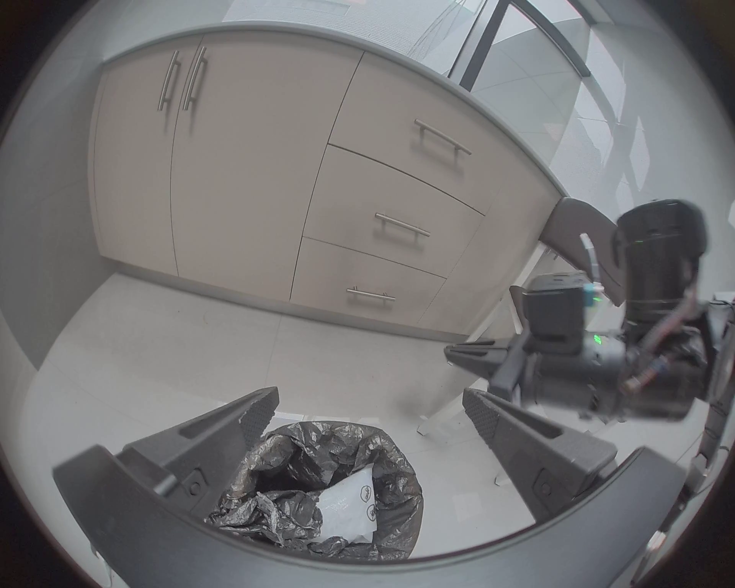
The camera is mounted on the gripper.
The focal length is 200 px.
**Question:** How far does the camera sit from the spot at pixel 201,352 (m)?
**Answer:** 0.447 metres

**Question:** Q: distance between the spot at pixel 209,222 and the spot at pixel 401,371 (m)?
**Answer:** 0.751 metres

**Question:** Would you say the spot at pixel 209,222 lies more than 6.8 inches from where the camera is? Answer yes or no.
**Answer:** Yes

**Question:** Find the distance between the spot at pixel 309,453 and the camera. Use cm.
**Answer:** 18.7 centimetres

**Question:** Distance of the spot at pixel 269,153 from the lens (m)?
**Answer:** 0.342 metres

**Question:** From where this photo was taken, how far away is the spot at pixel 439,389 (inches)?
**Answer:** 26.5 inches

